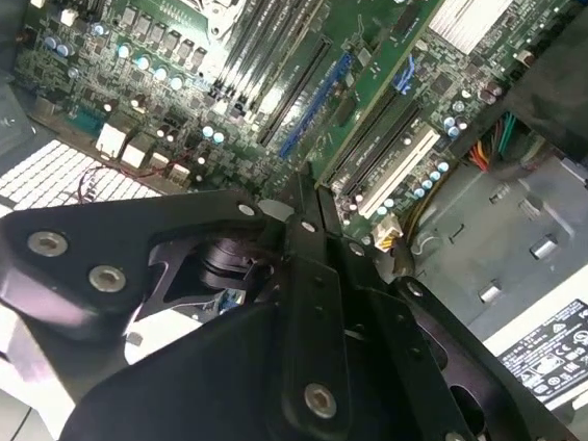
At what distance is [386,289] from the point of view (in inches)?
4.77

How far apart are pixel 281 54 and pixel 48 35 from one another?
167 millimetres

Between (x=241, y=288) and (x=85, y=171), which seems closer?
(x=241, y=288)

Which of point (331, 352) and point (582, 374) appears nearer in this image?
point (331, 352)

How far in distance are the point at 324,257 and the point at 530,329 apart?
0.16 m

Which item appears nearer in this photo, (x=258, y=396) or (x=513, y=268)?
(x=258, y=396)

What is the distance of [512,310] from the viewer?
0.22 meters

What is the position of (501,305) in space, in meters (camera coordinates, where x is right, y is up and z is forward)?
(0.115, -0.047, 0.231)

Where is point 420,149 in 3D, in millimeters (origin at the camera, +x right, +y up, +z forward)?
(94, 53, 310)

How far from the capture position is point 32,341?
0.220 ft

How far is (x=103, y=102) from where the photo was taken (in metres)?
0.31

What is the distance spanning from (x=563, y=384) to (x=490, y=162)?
0.460 feet

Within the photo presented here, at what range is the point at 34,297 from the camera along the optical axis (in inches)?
2.64

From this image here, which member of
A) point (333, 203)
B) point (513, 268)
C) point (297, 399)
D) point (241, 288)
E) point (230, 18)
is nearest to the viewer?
point (297, 399)

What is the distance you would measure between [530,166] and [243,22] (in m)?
0.21

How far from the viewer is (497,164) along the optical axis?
0.881ft

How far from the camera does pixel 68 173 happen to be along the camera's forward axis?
27.1cm

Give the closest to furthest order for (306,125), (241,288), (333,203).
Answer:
1. (241,288)
2. (333,203)
3. (306,125)

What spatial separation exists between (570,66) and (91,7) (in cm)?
30.1

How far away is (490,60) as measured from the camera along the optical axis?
0.29 m

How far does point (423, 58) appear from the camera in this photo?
28.9 cm

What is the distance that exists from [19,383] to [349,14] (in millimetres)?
275

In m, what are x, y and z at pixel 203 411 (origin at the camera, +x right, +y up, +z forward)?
(-0.014, -0.029, 0.062)
